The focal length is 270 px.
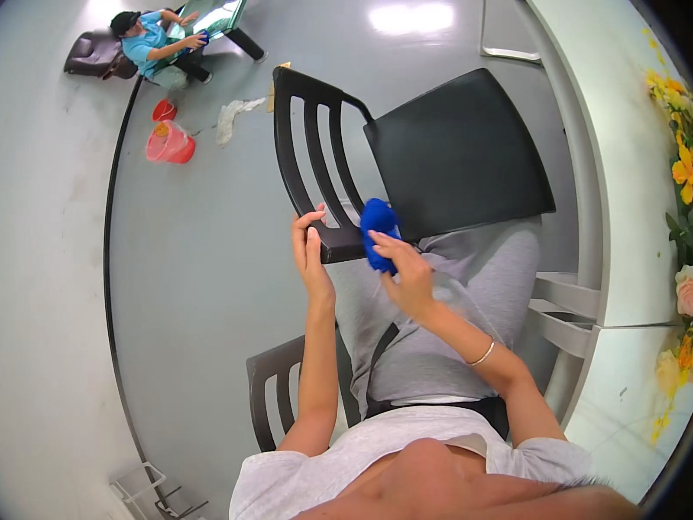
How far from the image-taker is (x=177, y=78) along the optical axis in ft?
3.639

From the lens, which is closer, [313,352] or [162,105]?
[313,352]

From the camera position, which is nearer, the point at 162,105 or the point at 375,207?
the point at 375,207

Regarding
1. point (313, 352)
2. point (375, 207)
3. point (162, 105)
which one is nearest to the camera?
point (313, 352)

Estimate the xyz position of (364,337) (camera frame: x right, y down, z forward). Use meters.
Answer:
(0.039, 0.160, 0.536)

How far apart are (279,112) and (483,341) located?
1.658 ft

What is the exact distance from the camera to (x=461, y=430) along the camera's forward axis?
249mm

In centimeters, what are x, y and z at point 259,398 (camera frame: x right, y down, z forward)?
(-15.1, 25.2, 41.7)

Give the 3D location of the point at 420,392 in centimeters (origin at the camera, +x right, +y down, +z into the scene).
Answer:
(13.3, 22.6, 40.7)

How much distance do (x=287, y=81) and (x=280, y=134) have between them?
109 millimetres

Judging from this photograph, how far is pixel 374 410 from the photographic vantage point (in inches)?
16.01

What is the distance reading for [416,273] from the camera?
376 millimetres

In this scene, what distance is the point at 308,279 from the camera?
36.7 cm

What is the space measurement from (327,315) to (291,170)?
239 mm

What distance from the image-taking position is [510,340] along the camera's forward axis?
465 millimetres

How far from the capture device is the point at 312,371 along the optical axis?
0.390m

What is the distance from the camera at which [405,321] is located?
0.544 metres

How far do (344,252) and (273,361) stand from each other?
0.233 m

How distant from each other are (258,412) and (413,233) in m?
0.512

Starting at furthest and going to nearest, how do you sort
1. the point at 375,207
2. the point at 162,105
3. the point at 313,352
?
the point at 162,105, the point at 375,207, the point at 313,352

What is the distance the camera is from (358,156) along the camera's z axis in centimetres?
127.8

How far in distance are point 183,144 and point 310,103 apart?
4.010ft
